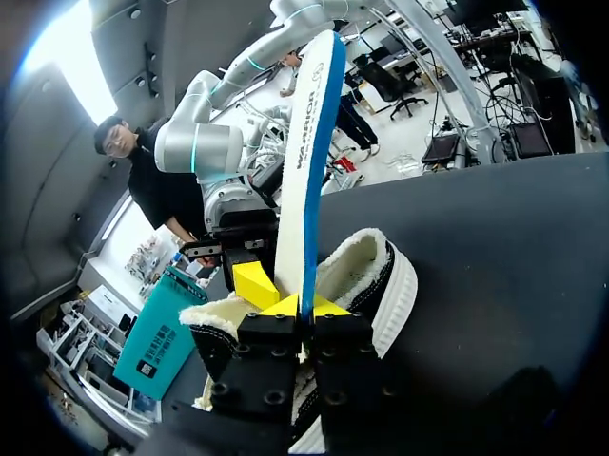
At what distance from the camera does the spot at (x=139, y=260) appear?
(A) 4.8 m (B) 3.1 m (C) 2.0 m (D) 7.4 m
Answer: (B)
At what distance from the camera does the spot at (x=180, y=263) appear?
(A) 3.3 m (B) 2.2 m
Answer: (A)
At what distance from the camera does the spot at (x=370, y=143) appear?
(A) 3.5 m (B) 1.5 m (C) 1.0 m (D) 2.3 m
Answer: (D)
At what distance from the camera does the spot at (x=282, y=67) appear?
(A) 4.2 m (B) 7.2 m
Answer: (A)
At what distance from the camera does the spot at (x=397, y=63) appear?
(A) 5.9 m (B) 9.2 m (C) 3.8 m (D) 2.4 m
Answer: (D)
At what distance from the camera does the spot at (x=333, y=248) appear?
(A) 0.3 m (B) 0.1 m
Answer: (A)
